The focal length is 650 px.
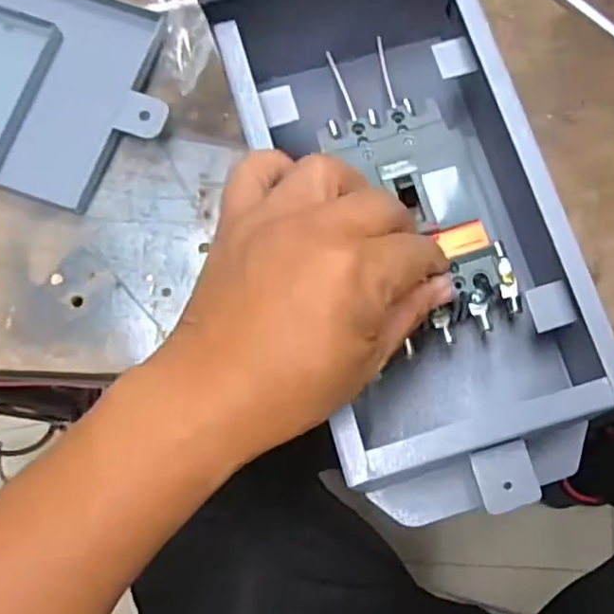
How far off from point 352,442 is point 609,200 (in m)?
0.267

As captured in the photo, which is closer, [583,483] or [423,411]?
[423,411]

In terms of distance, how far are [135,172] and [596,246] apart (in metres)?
0.330

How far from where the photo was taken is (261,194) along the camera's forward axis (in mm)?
302

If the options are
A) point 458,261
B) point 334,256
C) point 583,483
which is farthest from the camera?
point 583,483

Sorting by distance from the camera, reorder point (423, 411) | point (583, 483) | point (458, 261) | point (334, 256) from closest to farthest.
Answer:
1. point (334, 256)
2. point (458, 261)
3. point (423, 411)
4. point (583, 483)

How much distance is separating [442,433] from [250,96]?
0.704 ft

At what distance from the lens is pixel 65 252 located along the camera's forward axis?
0.482 meters

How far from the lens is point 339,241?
0.862ft

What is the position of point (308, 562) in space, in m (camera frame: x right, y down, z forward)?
(0.005, 0.206, 0.515)

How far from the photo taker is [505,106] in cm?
35.2

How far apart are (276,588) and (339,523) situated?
0.072m

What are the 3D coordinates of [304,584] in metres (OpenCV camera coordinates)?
(0.002, 0.221, 0.509)

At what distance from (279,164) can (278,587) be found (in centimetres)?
33.9

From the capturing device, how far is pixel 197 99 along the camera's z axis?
50.4 centimetres

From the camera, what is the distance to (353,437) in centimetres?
31.5

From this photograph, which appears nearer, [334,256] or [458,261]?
[334,256]

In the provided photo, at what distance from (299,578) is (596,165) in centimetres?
38.8

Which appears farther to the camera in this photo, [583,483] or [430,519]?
[583,483]

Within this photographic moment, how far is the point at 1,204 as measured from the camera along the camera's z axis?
1.638 feet

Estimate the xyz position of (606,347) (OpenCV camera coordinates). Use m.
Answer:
(0.152, 0.021, 0.304)

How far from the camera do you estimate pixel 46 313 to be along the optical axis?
18.58 inches

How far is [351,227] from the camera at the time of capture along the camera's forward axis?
26.8 centimetres
